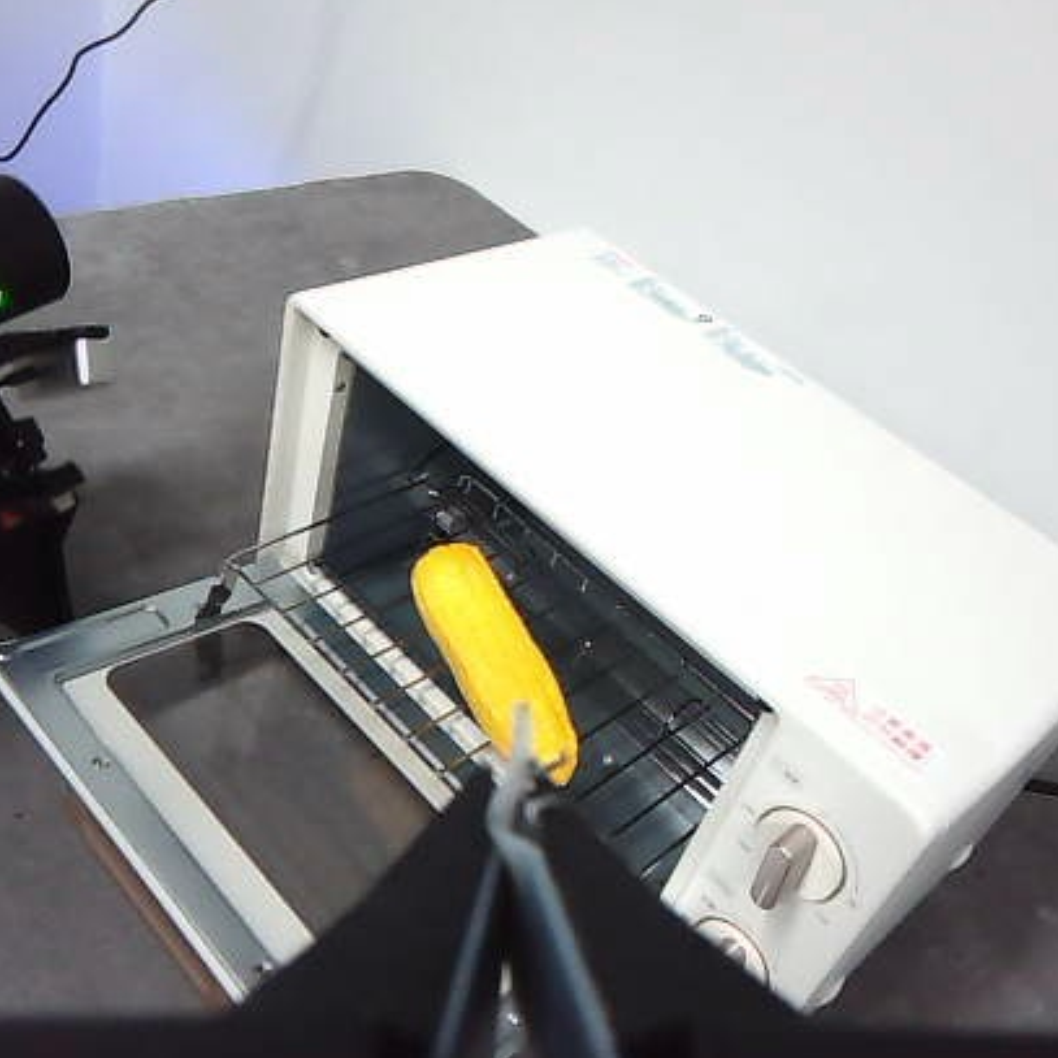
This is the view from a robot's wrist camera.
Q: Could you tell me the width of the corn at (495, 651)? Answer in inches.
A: It measures about 1.6 in.
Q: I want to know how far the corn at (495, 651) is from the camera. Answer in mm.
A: About 522 mm.
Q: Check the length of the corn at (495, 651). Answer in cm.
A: Approximately 12.4 cm.
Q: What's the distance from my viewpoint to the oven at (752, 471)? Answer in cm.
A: About 52.4 cm from the camera.
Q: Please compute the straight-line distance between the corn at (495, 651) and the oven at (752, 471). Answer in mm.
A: I'd say 140 mm.
